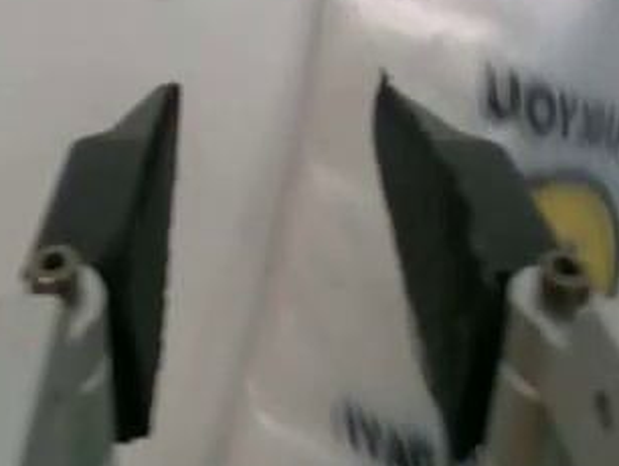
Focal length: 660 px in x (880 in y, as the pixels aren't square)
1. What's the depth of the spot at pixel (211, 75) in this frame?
36.1 cm
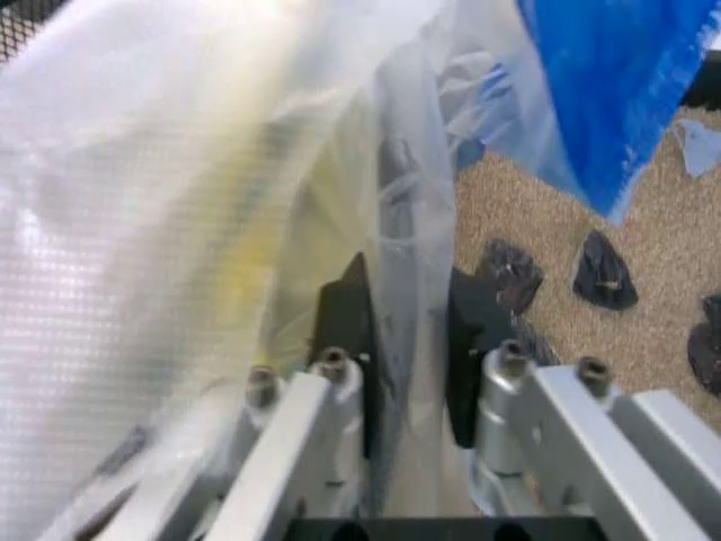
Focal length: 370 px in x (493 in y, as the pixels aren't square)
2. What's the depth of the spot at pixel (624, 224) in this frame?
35.5 cm
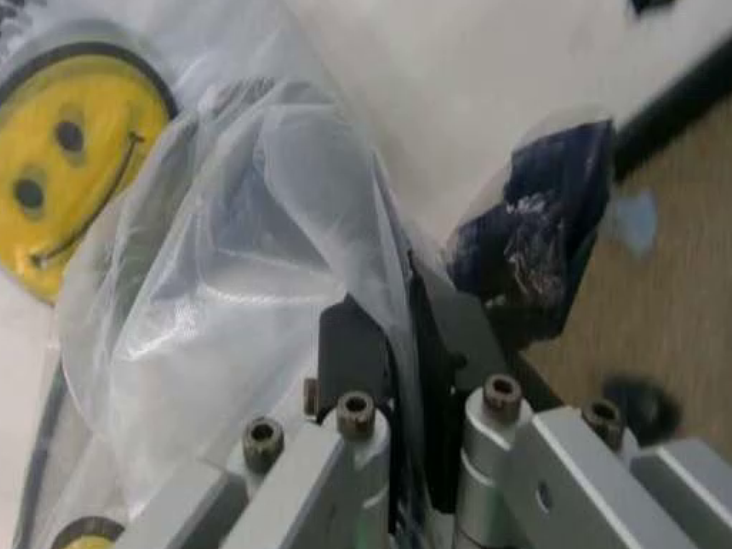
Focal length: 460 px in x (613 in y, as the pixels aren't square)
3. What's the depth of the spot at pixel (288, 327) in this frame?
13.9 cm
